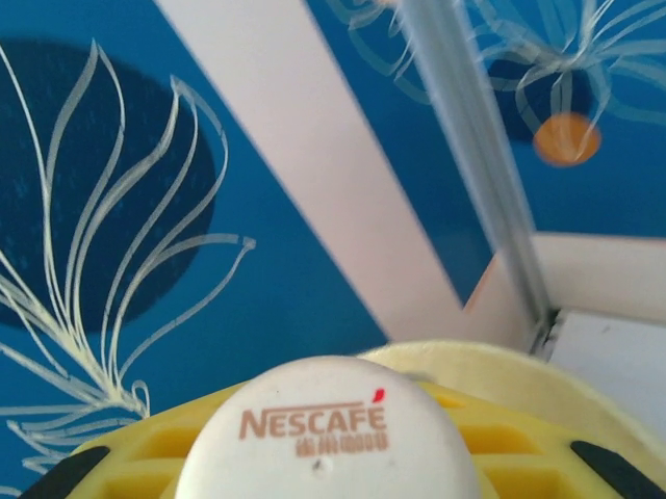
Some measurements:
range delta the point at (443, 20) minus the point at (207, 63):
4.6 inches
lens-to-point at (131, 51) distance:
9.5 inches
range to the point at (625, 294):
20.0 inches
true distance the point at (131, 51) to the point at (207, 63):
1.9 inches
